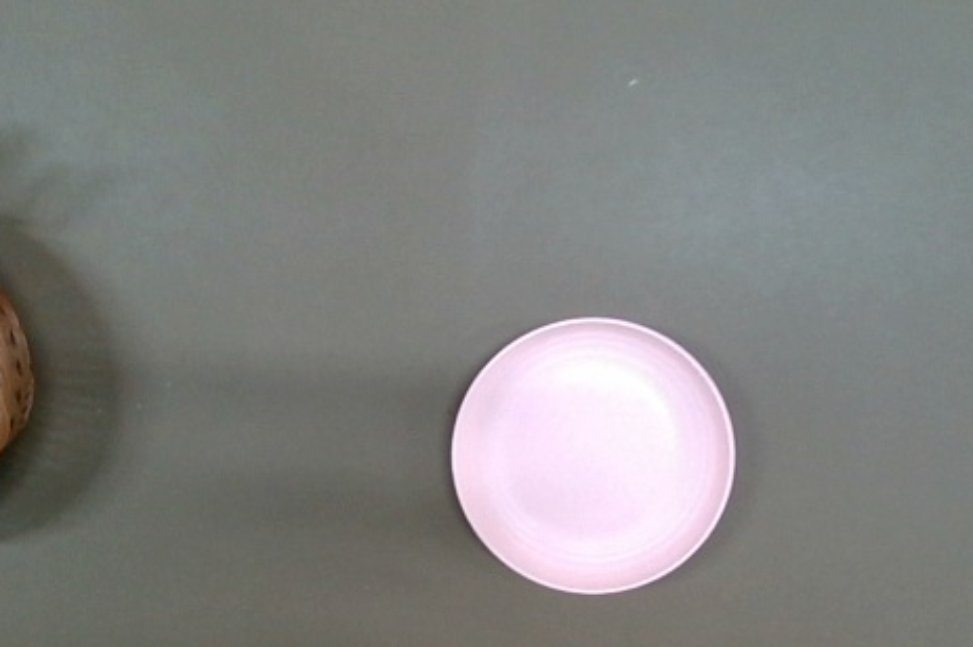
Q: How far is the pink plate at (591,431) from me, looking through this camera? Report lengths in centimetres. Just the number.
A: 57.8
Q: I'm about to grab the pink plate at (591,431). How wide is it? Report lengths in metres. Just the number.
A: 0.195
